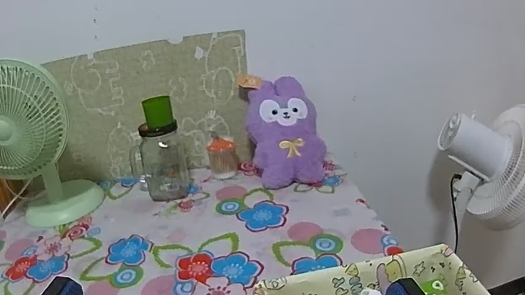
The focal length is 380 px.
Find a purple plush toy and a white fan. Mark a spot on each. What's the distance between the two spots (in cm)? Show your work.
Purple plush toy: at (282, 118), depth ≈ 70.2 cm
White fan: at (507, 160), depth ≈ 65.2 cm
Difference in the image plane ≈ 49.7 cm
Depth difference = 70.2 - 65.2 = 5.0 cm
Distance = sqrt(difference in the image plane^2 + depth difference^2) = sqrt(49.7^2 + 5.0^2) = 50.0 cm
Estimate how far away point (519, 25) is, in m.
0.738
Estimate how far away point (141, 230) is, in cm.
62.4
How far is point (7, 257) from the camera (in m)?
0.574
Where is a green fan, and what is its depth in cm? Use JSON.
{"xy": [12, 116], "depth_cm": 53.5}
